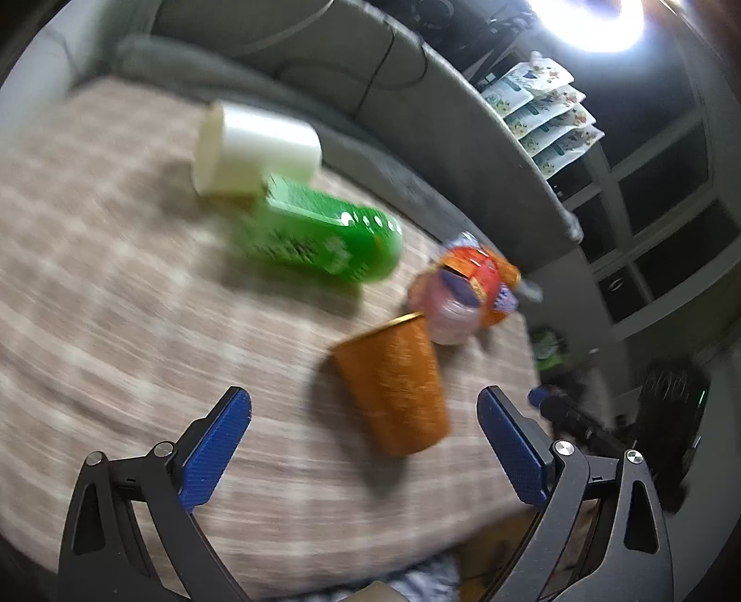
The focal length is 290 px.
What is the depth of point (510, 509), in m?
0.247
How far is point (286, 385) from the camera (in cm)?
16.8
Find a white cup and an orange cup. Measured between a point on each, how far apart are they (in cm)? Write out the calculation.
White cup: pixel (245, 143), depth ≈ 15.6 cm
Orange cup: pixel (387, 364), depth ≈ 15.8 cm
Difference across the image ≈ 16.9 cm
Depth difference = 15.8 − 15.6 = 0.2 cm
Distance = √(difference across the image² + depth difference²) = √(16.9² + 0.2²) = 16.9 cm
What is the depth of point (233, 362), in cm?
15.2
